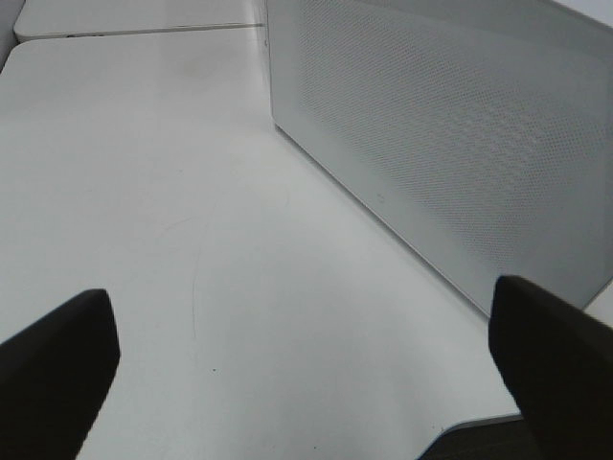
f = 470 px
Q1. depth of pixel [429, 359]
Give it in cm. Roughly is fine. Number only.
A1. 37

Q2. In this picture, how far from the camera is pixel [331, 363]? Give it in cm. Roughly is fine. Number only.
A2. 37

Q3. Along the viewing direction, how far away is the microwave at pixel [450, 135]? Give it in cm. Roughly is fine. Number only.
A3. 32

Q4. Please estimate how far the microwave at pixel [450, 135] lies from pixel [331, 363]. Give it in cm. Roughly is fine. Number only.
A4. 19

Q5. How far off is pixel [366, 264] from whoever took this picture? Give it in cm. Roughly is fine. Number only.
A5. 43

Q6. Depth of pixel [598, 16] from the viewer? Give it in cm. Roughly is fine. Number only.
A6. 22

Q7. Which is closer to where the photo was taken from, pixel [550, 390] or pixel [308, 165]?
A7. pixel [550, 390]

